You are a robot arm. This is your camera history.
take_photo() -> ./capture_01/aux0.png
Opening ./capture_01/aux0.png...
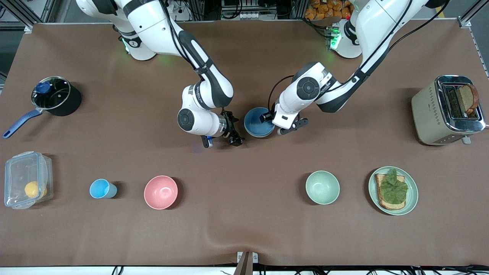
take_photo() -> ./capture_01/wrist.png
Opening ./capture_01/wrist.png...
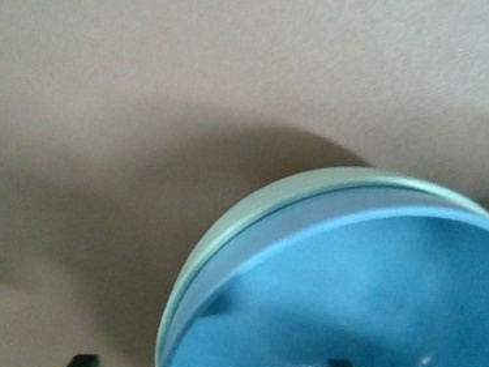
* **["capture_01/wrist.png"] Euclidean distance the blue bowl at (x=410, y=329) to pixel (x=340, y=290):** 33mm
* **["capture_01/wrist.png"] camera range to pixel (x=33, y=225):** 203mm
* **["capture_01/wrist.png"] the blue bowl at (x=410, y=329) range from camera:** 213mm
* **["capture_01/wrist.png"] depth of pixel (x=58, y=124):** 191mm
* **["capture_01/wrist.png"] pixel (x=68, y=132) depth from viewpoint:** 192mm
